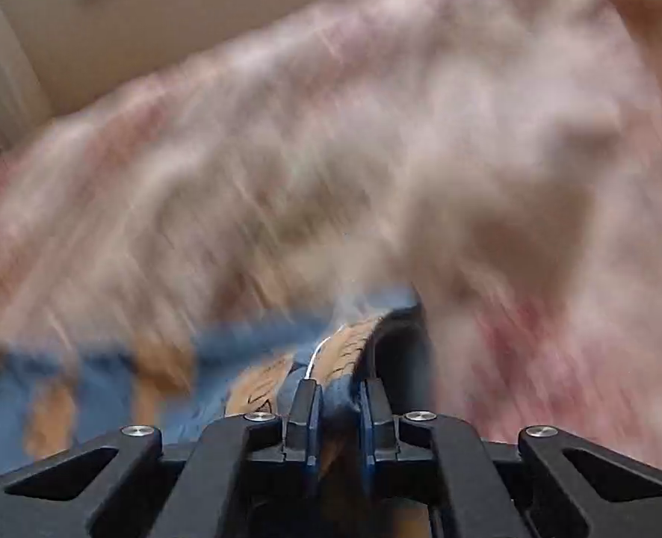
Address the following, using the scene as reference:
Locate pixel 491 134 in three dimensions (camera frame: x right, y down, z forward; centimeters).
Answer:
(9.6, -8.0, 32.1)

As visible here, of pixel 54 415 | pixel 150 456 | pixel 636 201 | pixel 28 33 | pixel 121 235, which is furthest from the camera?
pixel 28 33

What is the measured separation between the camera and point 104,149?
53.3 centimetres

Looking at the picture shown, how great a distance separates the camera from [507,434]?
0.732 ft

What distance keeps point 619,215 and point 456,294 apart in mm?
93

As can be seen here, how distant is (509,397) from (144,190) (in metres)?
0.347

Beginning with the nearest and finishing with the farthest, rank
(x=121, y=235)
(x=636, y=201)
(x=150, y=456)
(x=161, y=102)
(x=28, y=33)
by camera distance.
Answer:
(x=150, y=456)
(x=636, y=201)
(x=121, y=235)
(x=161, y=102)
(x=28, y=33)

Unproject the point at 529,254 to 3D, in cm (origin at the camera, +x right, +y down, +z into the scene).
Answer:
(9.9, -0.7, 26.8)

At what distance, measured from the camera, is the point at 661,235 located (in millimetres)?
238

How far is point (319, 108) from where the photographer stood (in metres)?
0.422

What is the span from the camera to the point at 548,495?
0.238 feet

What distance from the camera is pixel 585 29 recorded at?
1.121 feet

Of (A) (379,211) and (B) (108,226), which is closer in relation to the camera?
(A) (379,211)

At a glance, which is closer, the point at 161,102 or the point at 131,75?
the point at 161,102

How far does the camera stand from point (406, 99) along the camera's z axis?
14.84 inches

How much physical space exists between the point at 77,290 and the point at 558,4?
439mm

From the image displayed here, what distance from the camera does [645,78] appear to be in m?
0.292

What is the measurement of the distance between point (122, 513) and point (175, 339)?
11.01 inches

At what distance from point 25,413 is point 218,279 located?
0.550 ft

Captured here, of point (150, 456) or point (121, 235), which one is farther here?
point (121, 235)

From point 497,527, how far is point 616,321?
199 mm

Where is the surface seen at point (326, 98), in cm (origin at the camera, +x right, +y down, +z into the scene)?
(-0.3, -13.2, 42.4)

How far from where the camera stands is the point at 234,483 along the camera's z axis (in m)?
0.073
